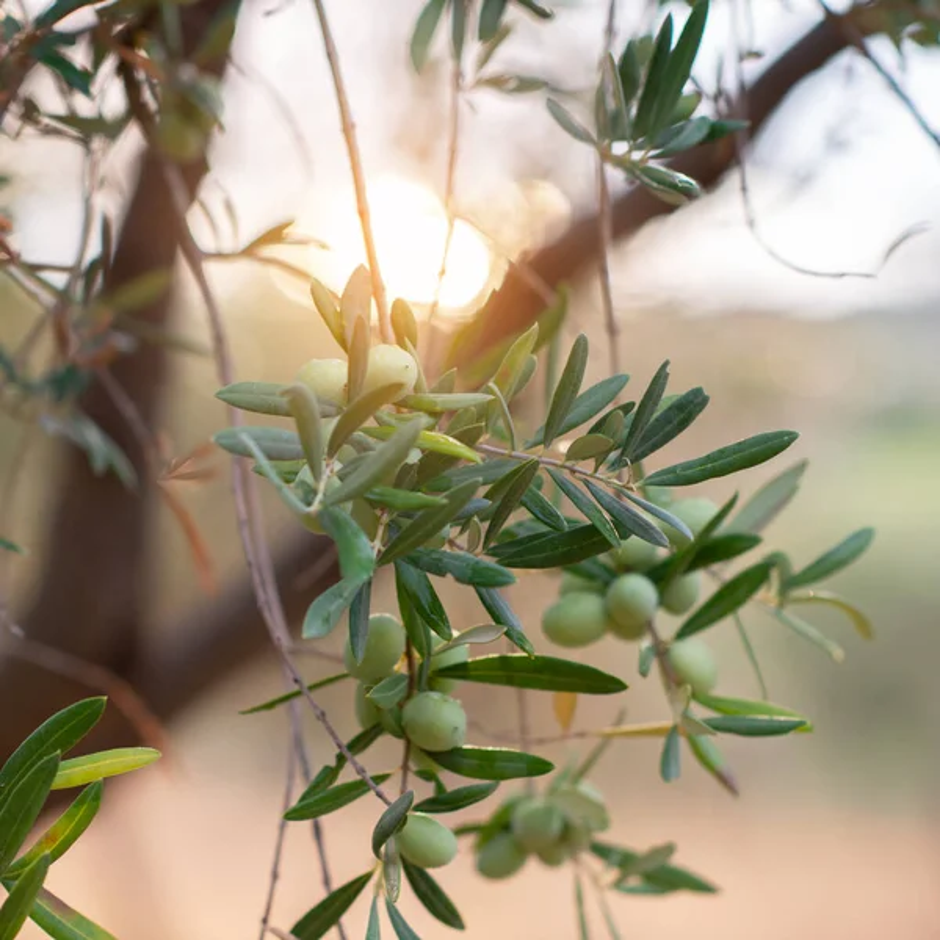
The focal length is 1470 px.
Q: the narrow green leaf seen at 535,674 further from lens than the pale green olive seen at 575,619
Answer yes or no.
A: no
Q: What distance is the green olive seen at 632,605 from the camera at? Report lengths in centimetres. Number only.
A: 45.6
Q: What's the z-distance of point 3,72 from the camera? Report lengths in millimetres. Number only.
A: 495
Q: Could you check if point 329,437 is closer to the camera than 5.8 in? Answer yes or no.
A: no
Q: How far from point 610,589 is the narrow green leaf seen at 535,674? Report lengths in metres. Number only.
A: 0.076
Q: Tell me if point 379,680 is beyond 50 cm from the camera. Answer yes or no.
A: no
